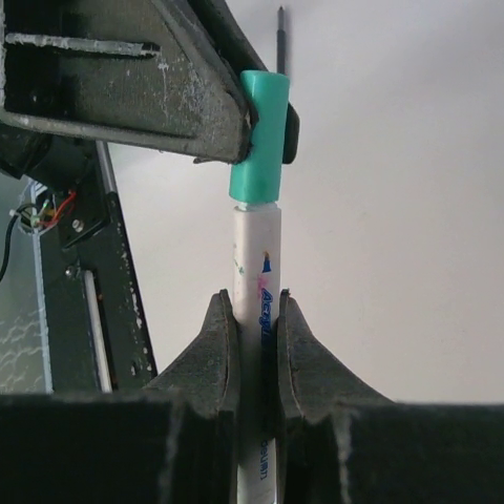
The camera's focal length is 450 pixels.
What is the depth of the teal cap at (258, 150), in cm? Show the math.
True size: about 2.9 cm
Edges: (253, 202), (266, 72)
Size in pixels = sqrt((266 - 253)^2 + (202 - 72)^2) = 131 px
Depth = focal length * true size / size in pixels = 450 * 2.9 / 131 = 10.0 cm
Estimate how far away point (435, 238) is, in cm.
34.5
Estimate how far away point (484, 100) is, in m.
0.37
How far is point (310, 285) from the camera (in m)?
0.38
